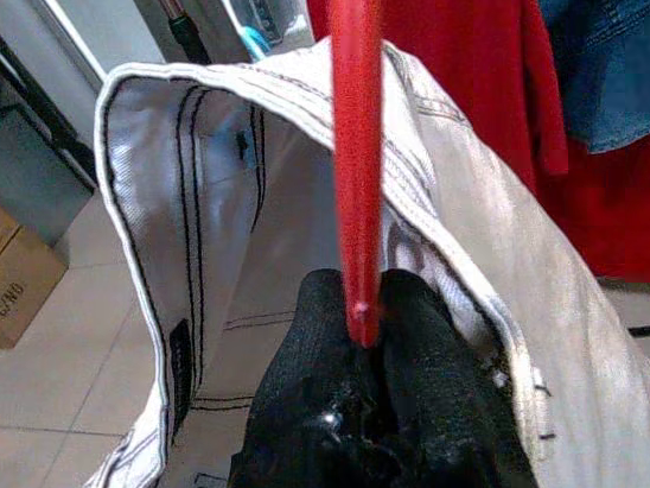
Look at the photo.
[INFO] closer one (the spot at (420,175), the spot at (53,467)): The spot at (420,175)
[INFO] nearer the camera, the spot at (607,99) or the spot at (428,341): The spot at (428,341)
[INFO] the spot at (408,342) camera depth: 68 millimetres
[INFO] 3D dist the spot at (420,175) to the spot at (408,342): 42 millimetres
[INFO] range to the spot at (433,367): 64 millimetres
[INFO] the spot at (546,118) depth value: 489 millimetres
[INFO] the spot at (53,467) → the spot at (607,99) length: 1230 millimetres
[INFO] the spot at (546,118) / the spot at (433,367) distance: 496 millimetres
